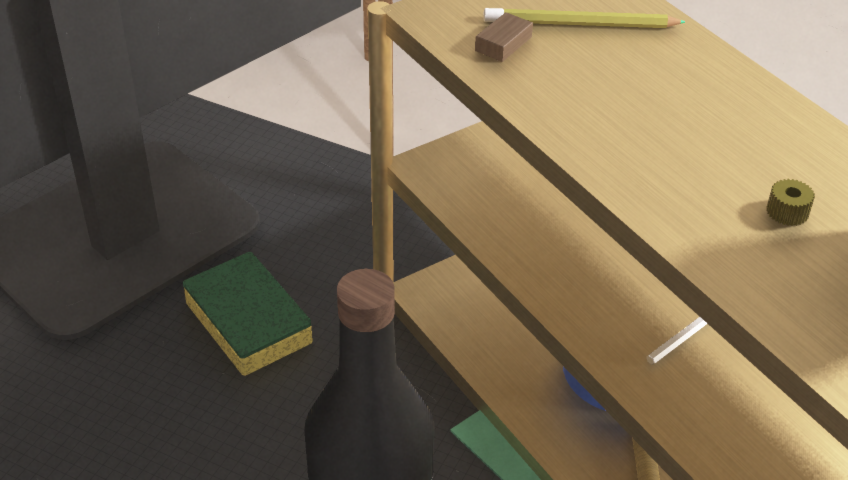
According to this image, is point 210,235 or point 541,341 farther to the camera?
point 210,235

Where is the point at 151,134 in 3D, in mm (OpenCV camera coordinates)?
(-268, -104, 1223)

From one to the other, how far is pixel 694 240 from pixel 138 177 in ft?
1.76

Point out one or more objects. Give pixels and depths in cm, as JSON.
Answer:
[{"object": "block", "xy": [503, 36], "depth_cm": 81.5}, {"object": "pencil", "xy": [586, 18], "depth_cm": 84.2}]

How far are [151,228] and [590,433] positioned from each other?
0.43 metres

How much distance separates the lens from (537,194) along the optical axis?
928mm

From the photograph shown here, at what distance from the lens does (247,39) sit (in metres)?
1.10

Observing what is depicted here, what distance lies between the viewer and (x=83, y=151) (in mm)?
995

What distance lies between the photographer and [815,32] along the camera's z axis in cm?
300.9

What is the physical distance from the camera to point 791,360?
2.056 ft

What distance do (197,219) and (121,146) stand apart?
0.397 ft

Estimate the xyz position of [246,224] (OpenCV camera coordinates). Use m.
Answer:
(-0.159, -0.014, 1.113)

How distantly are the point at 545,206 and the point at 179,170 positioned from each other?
1.337 feet

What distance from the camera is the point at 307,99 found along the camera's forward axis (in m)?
2.79

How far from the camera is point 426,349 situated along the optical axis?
101.8 centimetres

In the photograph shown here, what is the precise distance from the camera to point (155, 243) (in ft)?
3.59

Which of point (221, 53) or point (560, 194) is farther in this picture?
point (221, 53)

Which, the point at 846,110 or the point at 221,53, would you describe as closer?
the point at 221,53
